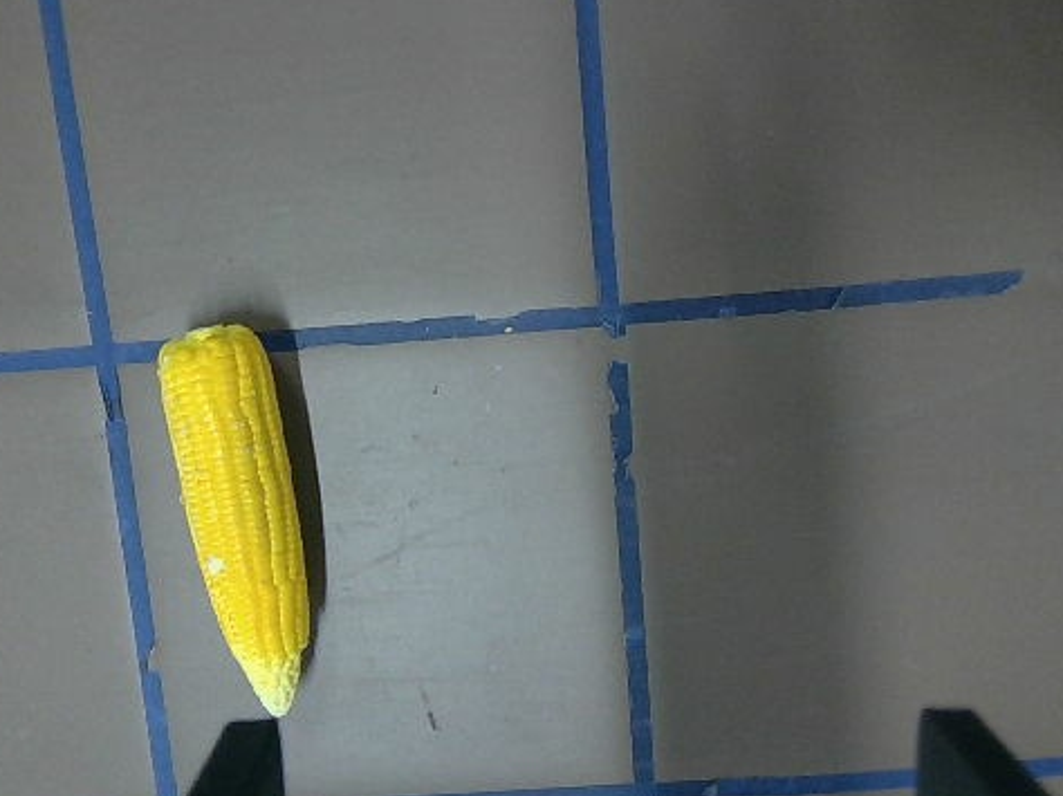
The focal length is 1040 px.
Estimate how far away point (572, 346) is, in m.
0.490
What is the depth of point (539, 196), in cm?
47.9
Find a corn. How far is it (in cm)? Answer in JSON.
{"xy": [218, 386], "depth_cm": 45.7}
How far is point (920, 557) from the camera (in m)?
0.498
